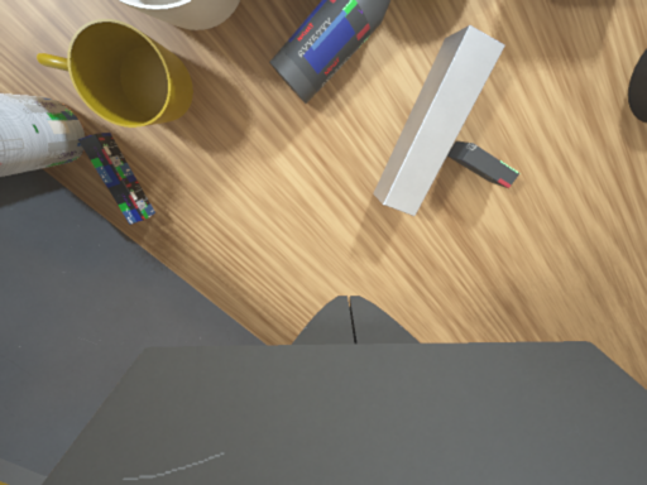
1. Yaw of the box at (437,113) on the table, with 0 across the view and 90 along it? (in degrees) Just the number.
68
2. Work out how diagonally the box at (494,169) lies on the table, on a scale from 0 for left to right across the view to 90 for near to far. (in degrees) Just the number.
28
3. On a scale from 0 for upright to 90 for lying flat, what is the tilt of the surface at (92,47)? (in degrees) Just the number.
2
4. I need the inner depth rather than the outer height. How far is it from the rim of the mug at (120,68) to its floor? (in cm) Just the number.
6.7
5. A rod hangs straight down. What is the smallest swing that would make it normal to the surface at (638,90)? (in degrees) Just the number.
90
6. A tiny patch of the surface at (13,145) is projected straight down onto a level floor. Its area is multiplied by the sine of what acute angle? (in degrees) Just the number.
0
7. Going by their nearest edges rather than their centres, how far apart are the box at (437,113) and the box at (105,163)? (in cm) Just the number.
26.8
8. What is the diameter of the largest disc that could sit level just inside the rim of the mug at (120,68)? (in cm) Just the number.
7.4
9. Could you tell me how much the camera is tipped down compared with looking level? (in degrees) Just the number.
66
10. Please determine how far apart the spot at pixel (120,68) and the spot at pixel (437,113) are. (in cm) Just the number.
32.0
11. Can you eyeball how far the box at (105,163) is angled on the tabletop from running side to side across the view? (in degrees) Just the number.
73
